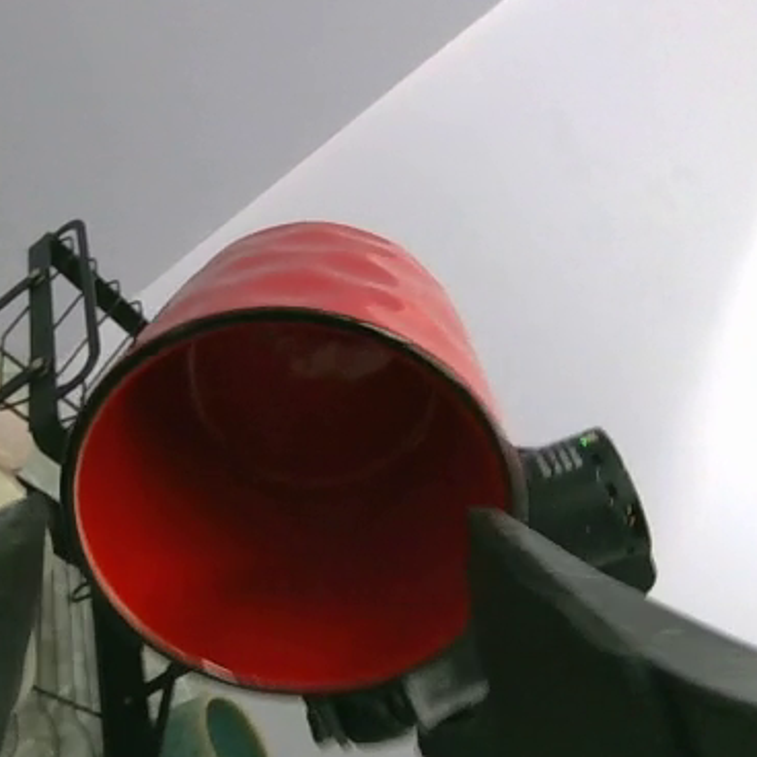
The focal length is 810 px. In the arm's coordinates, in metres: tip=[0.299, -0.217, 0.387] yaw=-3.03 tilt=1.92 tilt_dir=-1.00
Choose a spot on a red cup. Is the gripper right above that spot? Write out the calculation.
Red cup: pixel (286, 451)
Spot straight below the gripper: (255, 522)
Offset right in the picture ≈ 0.009 m
Offset up in the picture ≈ 0.061 m
Picture right, in the arm's axes = (cos(yaw), sin(yaw)) = (cos(-3.03), sin(-3.03)) = (-0.994, -0.111)
Picture up, in the arm's axes = (-sin(yaw), cos(yaw)) = (0.111, -0.994)
Move = offset right * picture right + offset up * picture up = 0.009 * (-0.994, -0.111) + 0.061 * (0.111, -0.994) = (-0.002, -0.062) m
New position = tip + move = (0.299, -0.217) + (-0.002, -0.062) = (0.297, -0.279) m
Length of the move = sqrt((-0.002)^2 + (-0.062)^2) = 0.062 m
Lined up (within 0.02 m)? 0.062 >= 0.02, so no
